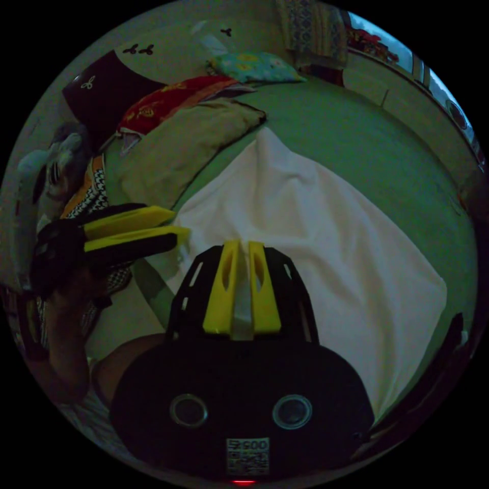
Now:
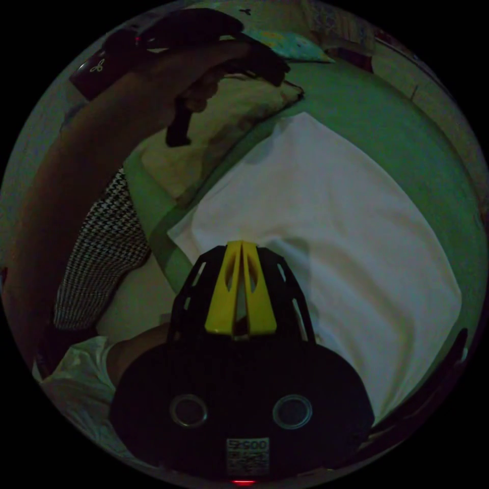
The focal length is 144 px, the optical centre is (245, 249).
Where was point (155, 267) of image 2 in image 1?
[136, 291]
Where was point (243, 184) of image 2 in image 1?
[207, 206]
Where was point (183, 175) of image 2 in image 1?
[156, 200]
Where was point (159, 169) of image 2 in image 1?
[135, 194]
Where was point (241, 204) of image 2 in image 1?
[205, 224]
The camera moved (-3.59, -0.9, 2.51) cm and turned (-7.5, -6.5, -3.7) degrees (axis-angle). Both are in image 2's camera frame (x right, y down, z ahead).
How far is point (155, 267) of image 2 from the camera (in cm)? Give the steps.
Same point in image 1: (136, 291)
Lens distortion: too large to triangulate
Depth ≈ 106.6 cm
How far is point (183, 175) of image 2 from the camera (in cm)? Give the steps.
Same point in image 1: (156, 200)
Lens distortion: too large to triangulate
Depth ≈ 30.6 cm
